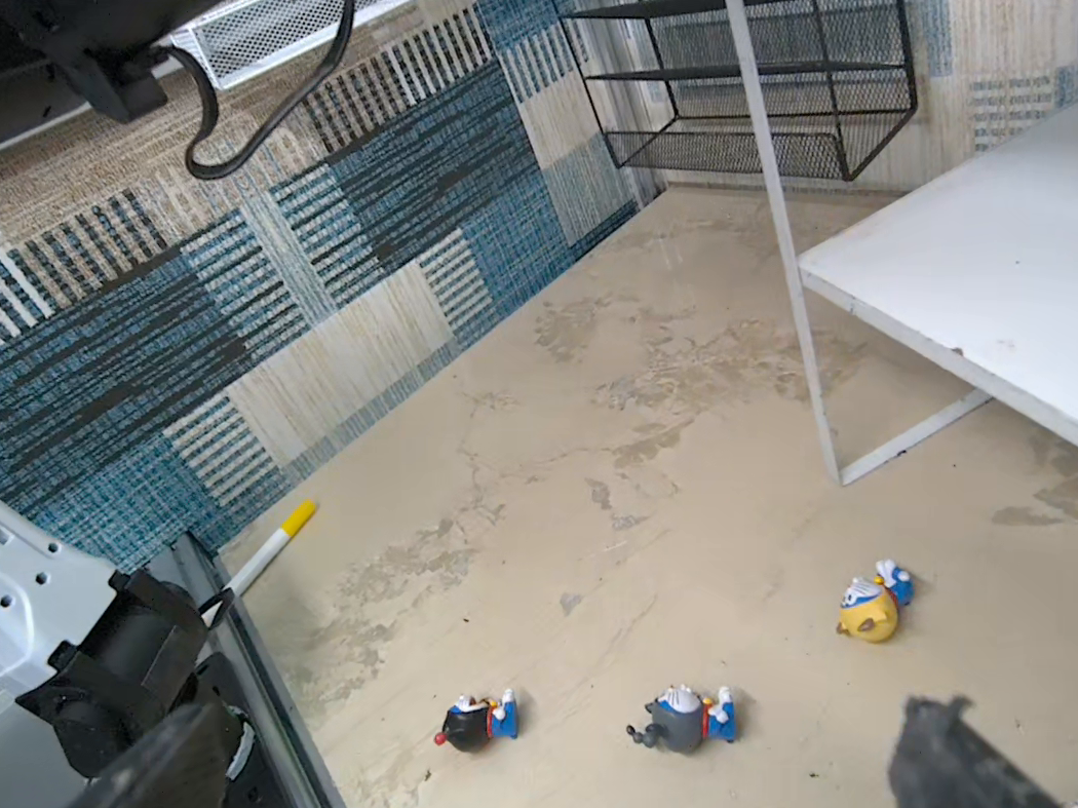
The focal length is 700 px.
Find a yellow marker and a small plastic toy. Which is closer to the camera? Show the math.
Yellow marker: pixel (299, 516), depth ~ 66.7 cm
Small plastic toy: pixel (477, 718), depth ~ 41.0 cm
Comparison: 41.0 < 66.7
Closer: small plastic toy
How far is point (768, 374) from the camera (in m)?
0.58
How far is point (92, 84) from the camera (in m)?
0.20
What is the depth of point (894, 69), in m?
0.67
